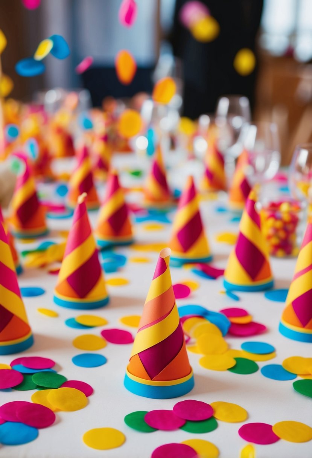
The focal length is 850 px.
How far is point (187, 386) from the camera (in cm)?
63.8
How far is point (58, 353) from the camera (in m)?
0.70
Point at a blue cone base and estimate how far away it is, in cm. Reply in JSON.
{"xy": [158, 390], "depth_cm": 62.9}
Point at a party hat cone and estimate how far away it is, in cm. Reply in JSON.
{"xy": [160, 343], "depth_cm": 63.6}
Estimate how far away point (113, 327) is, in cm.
74.8
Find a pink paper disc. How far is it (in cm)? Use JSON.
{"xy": [258, 434], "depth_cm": 58.5}
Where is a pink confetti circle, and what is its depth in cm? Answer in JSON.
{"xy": [34, 362], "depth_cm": 67.2}
